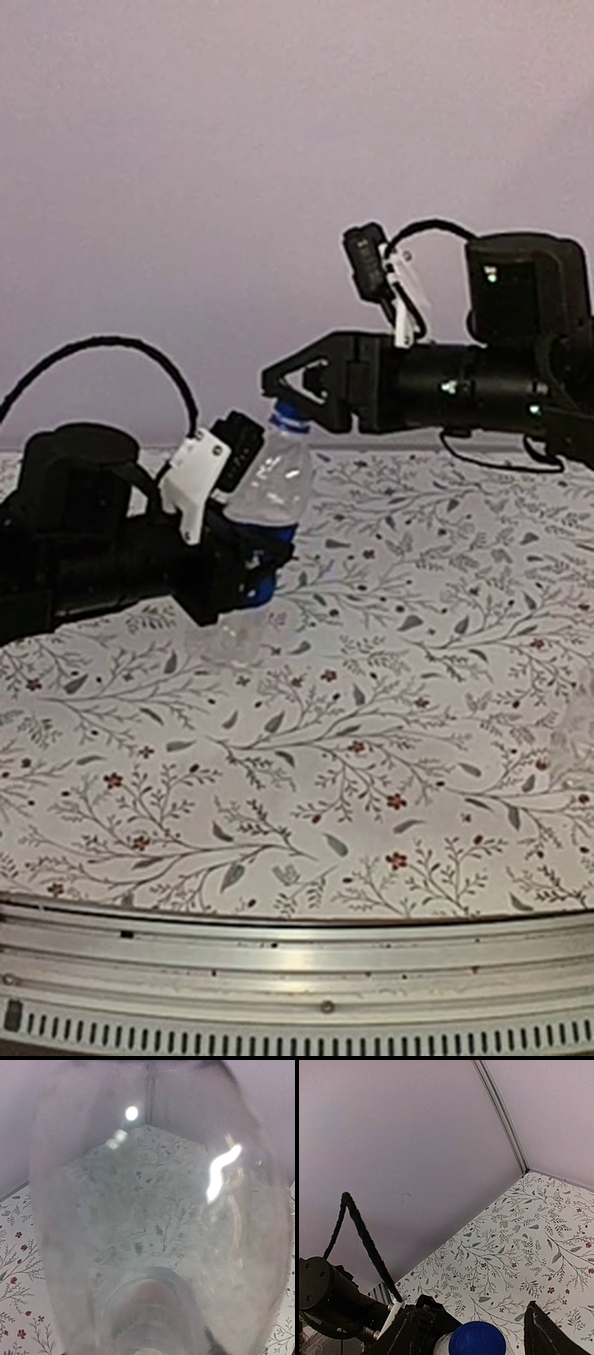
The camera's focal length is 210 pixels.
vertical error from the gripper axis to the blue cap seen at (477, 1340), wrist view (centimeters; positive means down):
0.9
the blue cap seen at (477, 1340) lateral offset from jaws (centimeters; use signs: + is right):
0.3
